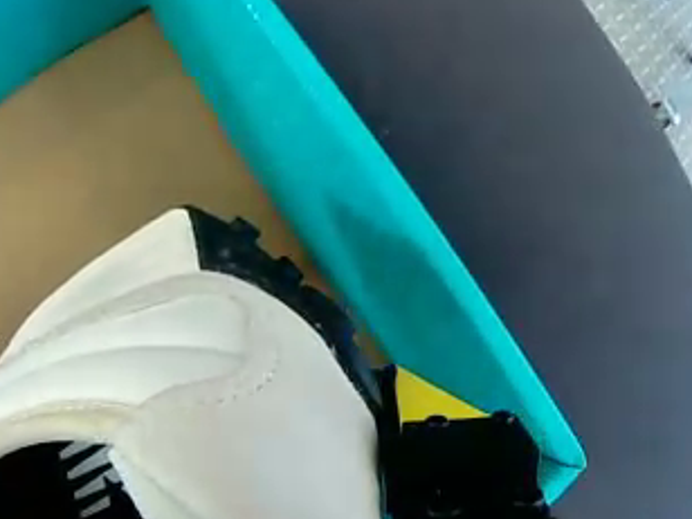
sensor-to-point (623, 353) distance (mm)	316
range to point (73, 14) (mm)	198
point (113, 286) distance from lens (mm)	107
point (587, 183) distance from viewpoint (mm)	316
